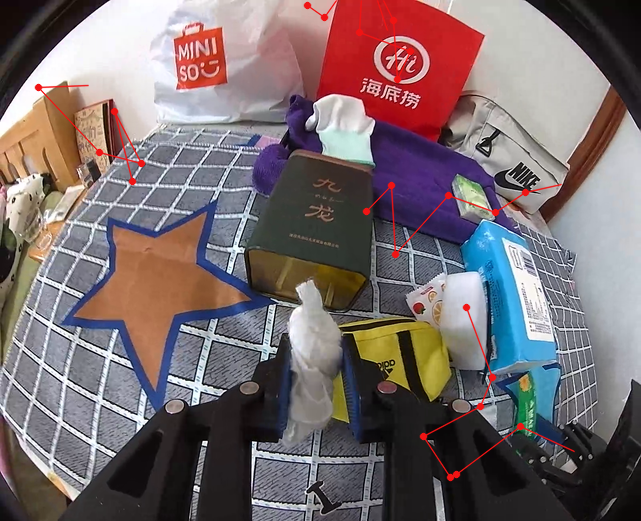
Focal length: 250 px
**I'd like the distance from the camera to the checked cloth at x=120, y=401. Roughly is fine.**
about 5 inches

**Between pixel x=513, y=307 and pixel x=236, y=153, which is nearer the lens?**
pixel x=513, y=307

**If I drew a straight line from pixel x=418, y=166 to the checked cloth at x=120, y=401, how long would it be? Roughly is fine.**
about 18 inches

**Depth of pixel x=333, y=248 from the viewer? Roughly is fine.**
about 6 inches

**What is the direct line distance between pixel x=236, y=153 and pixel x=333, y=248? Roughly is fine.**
about 9 inches

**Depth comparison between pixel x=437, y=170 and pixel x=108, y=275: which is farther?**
pixel x=437, y=170

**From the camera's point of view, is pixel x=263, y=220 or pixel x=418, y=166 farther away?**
pixel x=418, y=166

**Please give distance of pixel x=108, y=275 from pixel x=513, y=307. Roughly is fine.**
about 15 inches

